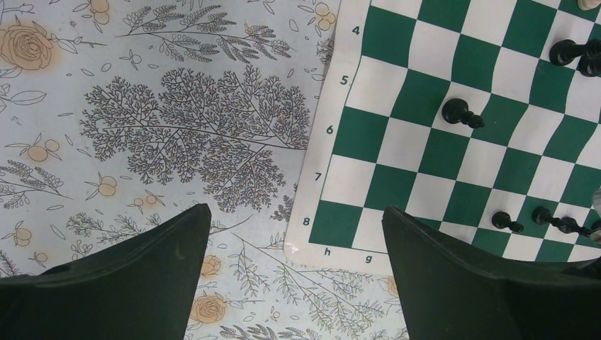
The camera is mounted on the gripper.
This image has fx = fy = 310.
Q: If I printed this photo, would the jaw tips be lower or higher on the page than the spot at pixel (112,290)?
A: The jaw tips are higher in the photo.
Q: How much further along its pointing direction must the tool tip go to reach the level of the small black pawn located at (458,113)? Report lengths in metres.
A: Close to 0.102 m.
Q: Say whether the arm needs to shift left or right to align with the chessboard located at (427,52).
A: My answer: right.
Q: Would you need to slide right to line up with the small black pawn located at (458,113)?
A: yes
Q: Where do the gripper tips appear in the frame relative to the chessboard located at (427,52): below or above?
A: In the frame, the gripper tips are below the chessboard located at (427,52).
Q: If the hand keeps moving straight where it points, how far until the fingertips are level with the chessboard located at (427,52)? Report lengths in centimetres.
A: 13.3 cm more.
